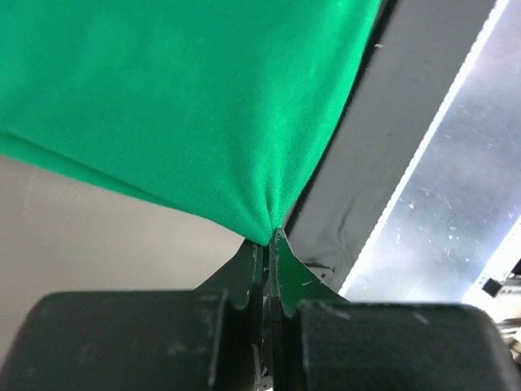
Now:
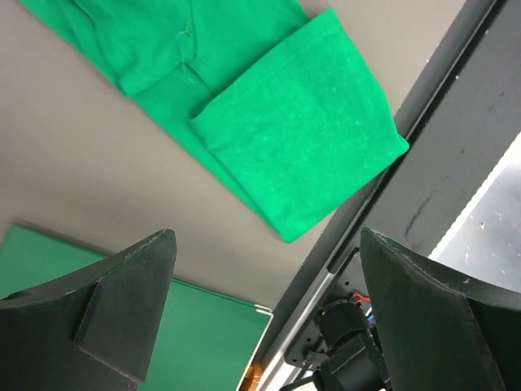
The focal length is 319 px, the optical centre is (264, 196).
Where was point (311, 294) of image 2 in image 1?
hidden
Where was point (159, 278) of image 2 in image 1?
on the gripper
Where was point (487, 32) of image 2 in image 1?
out of view
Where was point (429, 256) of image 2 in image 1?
[363, 247]
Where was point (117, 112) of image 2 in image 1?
out of view
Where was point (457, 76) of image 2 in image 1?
[377, 44]
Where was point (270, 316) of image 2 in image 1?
hidden
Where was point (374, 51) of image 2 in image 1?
hidden
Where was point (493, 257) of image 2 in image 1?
[421, 230]
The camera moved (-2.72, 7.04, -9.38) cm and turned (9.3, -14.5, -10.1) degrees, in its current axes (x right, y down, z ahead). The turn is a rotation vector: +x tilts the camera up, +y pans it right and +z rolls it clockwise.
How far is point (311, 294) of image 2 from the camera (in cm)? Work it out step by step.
Same point in image 1: hidden, so can't triangulate
Depth by eye: about 43.1 cm
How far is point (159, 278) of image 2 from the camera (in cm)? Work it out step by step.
Same point in image 1: it moves with the camera, so can't triangulate
Depth by eye: about 12.8 cm
